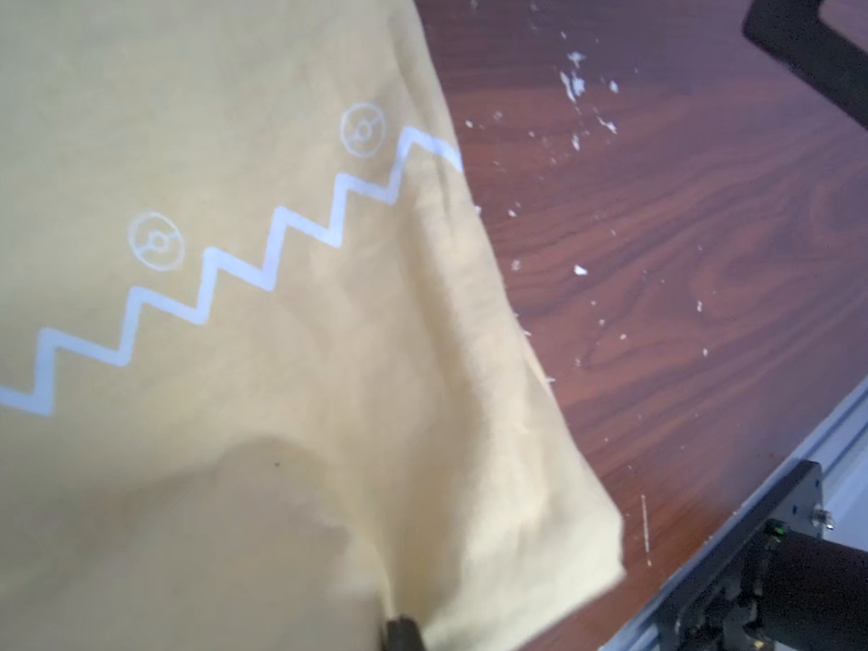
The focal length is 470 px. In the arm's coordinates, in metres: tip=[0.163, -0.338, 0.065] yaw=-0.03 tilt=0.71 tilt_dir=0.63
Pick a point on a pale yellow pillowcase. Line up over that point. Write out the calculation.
Pale yellow pillowcase: at (135, 122)
Spot straight below the gripper: (372, 602)
Offset right in the picture ≈ -0.035 m
Offset up in the picture ≈ 0.094 m
Picture right, in the arm's axes = (cos(yaw), sin(yaw)) = (cos(-0.03), sin(-0.03)) = (1.000, -0.030)
Picture up, in the arm's axes = (-sin(yaw), cos(yaw)) = (0.030, 1.000)
Move = offset right * picture right + offset up * picture up = -0.035 * (1.000, -0.030) + 0.094 * (0.030, 1.000) = (-0.032, 0.095) m
Goal = tip + move = (0.163, -0.338) + (-0.032, 0.095) = (0.131, -0.243) m
Length of the move = sqrt((-0.032)^2 + 0.095^2) = 0.100 m
Lined up to begin with (within 0.02 m)? 0.100 >= 0.02, so no
